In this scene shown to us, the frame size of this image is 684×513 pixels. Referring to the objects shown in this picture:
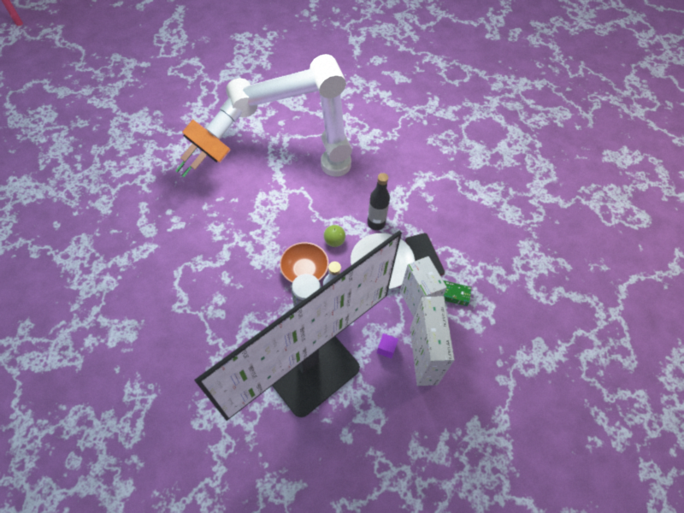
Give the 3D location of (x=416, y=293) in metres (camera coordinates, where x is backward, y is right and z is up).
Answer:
(-1.370, 0.203, -0.101)

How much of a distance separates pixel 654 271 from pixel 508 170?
0.553 meters

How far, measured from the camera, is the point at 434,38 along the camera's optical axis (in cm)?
209.3

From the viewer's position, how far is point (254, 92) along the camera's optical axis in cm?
148.9

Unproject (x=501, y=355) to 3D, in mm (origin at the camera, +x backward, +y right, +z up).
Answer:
(-1414, 446, -276)

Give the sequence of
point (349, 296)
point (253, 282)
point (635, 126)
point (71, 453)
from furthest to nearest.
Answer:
point (635, 126) > point (253, 282) > point (71, 453) > point (349, 296)

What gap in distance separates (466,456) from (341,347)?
0.423 m

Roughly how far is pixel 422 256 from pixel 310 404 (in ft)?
1.840

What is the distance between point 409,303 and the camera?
4.765 ft

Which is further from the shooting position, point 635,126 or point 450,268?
point 635,126

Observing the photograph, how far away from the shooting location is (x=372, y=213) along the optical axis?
1.542 metres

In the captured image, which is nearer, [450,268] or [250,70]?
[450,268]

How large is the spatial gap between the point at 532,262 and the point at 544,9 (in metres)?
1.303

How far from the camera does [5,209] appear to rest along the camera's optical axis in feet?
5.307

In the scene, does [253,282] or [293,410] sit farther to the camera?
[253,282]

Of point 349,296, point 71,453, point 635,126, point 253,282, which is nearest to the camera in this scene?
point 349,296

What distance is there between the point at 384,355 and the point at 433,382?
0.152 metres

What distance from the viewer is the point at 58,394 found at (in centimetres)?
133.0

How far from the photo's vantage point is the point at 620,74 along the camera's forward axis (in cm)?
201.1

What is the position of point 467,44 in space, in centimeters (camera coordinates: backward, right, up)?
(-207.9, 51.5, 87.0)

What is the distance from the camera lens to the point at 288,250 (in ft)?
5.016

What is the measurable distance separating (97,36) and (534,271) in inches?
74.97

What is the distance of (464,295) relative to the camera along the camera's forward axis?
1473 millimetres
